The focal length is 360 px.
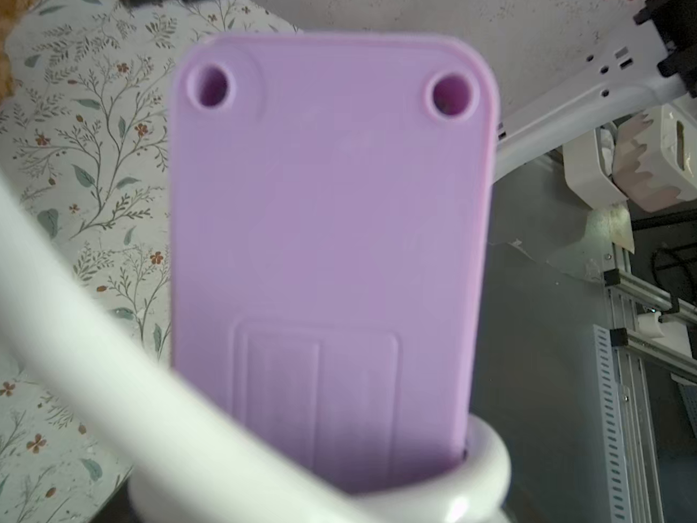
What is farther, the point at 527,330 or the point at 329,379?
the point at 527,330

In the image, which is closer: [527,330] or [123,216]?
[123,216]

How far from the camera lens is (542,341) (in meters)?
0.606

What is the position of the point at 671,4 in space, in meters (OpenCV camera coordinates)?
(0.254, -0.191, 0.291)

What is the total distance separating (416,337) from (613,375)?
751 mm

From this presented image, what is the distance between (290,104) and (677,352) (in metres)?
0.938

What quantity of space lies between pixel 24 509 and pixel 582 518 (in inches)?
26.14

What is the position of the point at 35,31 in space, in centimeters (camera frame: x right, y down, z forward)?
(-38.5, -26.5, 40.3)

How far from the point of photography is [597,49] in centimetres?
33.4

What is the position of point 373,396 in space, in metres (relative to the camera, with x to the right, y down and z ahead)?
(0.004, 0.022, 0.063)

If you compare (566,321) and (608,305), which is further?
(608,305)

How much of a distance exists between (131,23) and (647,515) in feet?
3.307

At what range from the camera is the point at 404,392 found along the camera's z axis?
63mm

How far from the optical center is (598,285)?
700 mm

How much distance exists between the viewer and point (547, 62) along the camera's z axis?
630mm

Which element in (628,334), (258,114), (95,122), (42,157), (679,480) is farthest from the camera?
(679,480)

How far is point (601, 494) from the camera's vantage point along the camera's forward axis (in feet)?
1.863

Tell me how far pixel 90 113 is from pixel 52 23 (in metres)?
0.129

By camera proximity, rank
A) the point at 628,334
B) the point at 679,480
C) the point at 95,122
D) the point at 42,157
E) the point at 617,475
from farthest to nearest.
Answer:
the point at 679,480, the point at 628,334, the point at 617,475, the point at 95,122, the point at 42,157

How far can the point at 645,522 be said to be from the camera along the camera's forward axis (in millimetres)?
588

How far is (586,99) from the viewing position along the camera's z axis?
0.339 m

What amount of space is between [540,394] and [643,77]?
0.427m

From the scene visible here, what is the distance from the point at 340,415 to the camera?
0.208 ft
